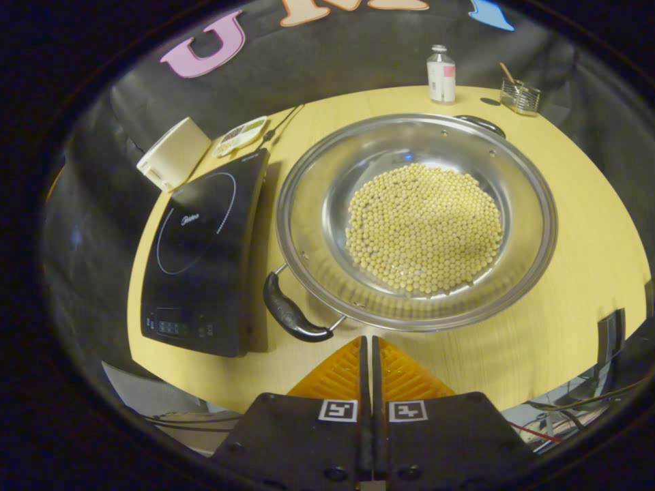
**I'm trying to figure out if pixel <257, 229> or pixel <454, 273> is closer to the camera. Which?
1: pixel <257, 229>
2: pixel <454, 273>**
2

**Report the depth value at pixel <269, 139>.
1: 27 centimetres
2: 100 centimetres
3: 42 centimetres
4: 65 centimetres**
3

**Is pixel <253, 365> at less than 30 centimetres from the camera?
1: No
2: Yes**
2

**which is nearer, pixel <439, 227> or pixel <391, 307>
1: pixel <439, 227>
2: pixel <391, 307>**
2

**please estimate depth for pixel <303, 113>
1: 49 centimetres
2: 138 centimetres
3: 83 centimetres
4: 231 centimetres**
1

